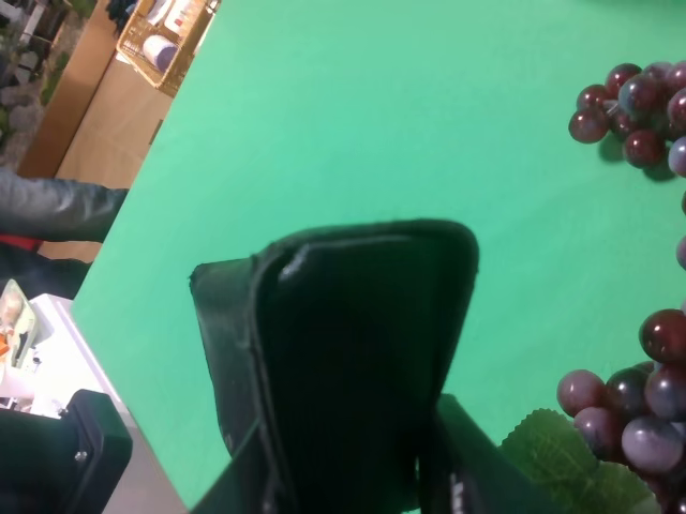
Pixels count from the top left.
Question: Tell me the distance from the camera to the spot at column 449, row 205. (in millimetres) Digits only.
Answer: 387

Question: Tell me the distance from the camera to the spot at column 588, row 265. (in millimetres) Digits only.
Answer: 311

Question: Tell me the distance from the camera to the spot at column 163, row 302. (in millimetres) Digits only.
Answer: 583

